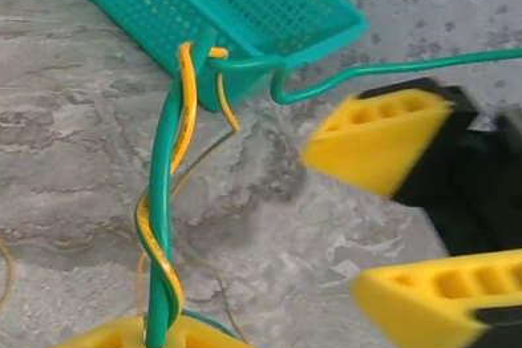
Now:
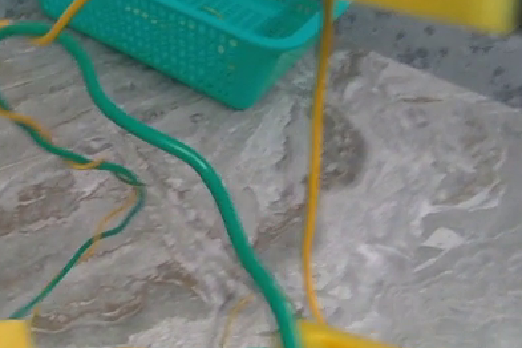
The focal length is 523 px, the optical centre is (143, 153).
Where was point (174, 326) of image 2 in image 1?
[115, 270]
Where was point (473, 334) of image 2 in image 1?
[353, 347]
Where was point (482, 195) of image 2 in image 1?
[386, 245]
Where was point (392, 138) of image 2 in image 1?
[328, 178]
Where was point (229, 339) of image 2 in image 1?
hidden
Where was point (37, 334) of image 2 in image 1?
out of view
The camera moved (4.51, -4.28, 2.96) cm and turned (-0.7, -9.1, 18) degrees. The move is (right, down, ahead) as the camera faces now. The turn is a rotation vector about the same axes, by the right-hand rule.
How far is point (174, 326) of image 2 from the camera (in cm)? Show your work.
In image 1: (115, 270)
Lens distortion: small
With the camera's turn undone = (115, 270) rotated by (0.7, 9.1, -18) degrees = (234, 254)
Parallax in y = 254 - 326 = -72 px
Pixels from centre = 254 - 153 = 101 px
Depth = (focal length * move down - pixels from centre * move ahead) / parallax = (523 * (-4.28) - 101 * 2.96) / (-72) = (-2238.44 - 298.96) / (-72) = -2537.4 / (-72) = 35.2 cm
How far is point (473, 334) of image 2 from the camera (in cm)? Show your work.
In image 1: (353, 347)
Lens distortion: too large to triangulate
Depth: about 36.0 cm
